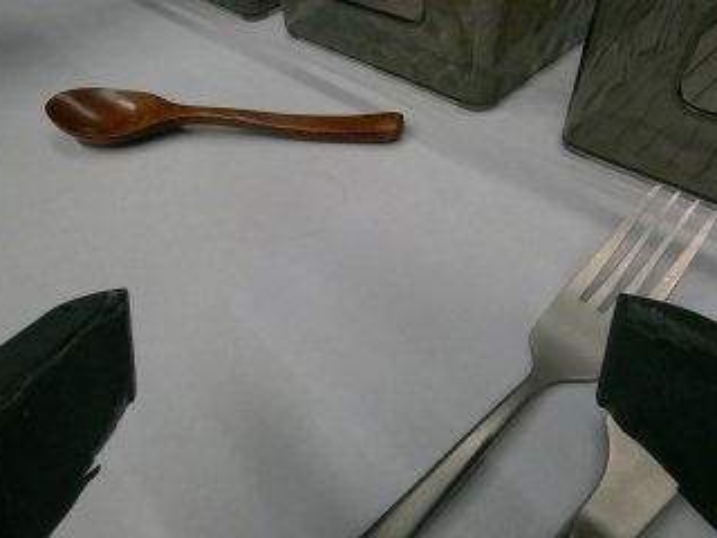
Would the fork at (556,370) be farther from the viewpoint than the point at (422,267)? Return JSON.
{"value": false}
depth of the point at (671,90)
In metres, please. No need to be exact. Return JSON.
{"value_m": 0.16}
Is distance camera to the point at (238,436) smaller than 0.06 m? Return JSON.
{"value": false}
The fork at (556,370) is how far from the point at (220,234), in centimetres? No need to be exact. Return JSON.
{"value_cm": 13}
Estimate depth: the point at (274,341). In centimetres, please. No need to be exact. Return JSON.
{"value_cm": 16}
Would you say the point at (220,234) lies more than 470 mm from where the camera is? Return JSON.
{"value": false}
